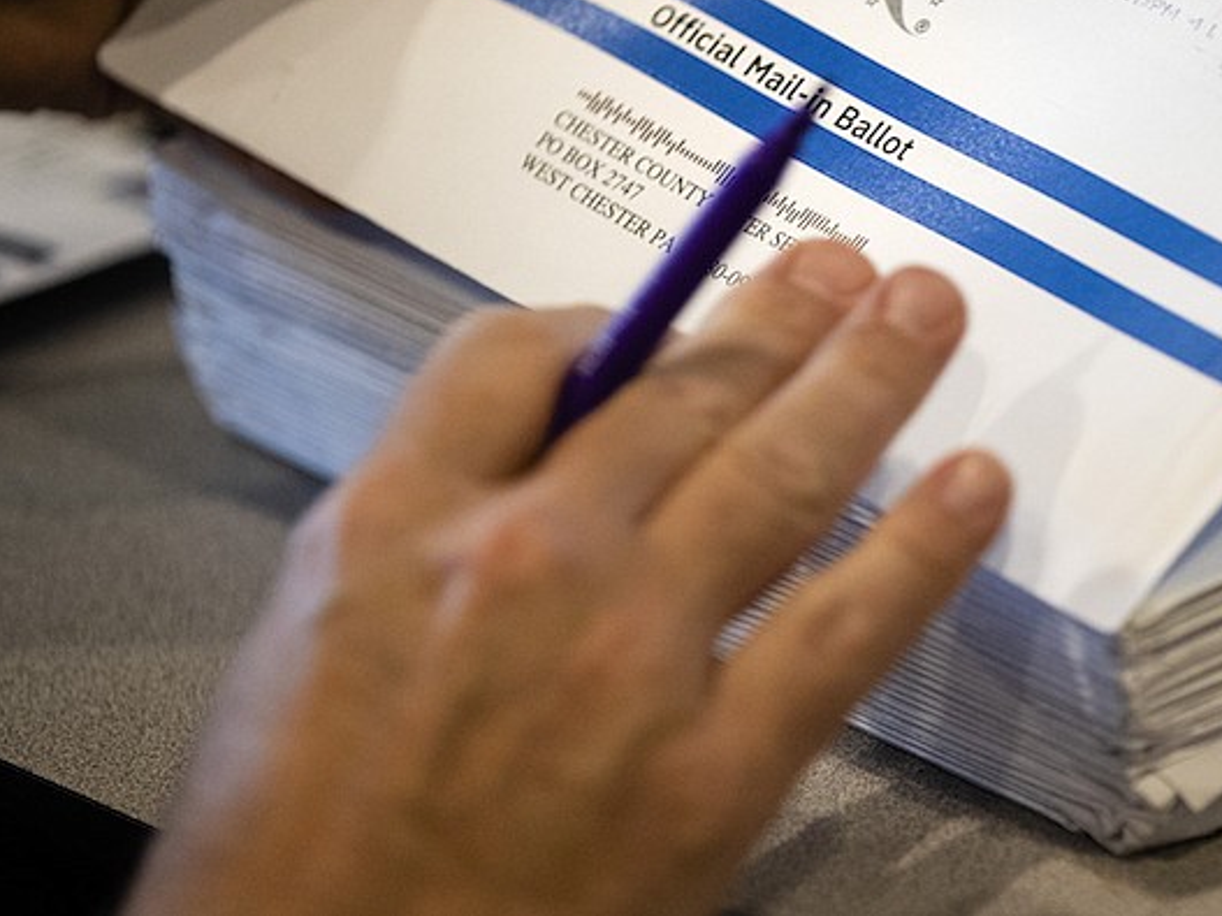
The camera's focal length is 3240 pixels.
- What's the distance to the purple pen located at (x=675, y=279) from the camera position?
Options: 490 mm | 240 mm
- 490 mm
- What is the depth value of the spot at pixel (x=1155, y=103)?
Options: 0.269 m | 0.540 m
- 0.540 m
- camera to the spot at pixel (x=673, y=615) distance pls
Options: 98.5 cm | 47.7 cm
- 47.7 cm
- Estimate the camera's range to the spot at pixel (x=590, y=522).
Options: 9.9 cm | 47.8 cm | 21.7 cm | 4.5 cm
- 47.8 cm
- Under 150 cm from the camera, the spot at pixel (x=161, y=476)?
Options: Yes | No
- Yes
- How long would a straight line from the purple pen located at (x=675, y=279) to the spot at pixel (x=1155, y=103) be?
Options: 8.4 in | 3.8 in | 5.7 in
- 3.8 in
